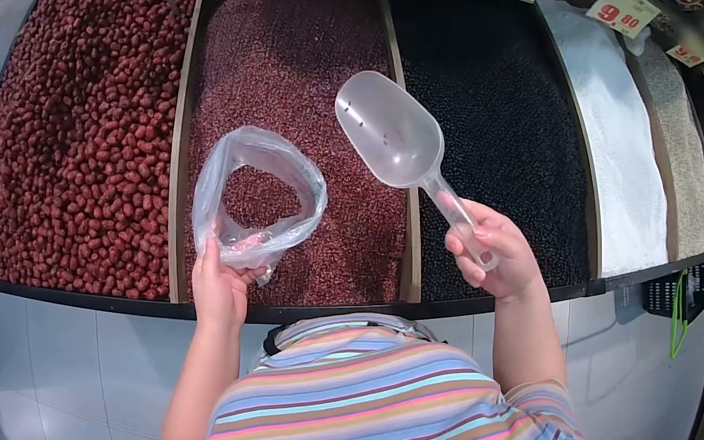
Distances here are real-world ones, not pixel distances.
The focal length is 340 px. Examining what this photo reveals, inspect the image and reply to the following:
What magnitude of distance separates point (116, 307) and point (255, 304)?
0.27 m

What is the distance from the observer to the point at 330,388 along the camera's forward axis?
264 millimetres

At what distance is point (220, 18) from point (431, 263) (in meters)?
0.63

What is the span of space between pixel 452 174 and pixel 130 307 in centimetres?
62.7

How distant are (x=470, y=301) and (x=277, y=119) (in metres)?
0.47

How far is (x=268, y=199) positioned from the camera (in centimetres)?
51.2

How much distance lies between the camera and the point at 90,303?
489 mm

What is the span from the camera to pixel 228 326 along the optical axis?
36.2cm

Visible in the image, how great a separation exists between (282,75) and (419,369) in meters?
0.51

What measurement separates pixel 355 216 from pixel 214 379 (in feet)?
1.10

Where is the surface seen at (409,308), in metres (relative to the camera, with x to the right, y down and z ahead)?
(0.102, 0.153, 0.568)

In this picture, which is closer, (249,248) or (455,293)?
(249,248)

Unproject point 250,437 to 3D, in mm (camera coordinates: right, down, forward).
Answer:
(-74, 174, 219)

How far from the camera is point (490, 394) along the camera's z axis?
9.88 inches

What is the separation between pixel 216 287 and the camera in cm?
35.9

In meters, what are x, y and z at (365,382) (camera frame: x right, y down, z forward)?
(0.015, 0.139, 0.267)

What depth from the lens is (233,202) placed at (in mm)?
502

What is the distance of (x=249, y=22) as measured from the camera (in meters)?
0.53

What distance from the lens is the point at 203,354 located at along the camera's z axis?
1.113ft
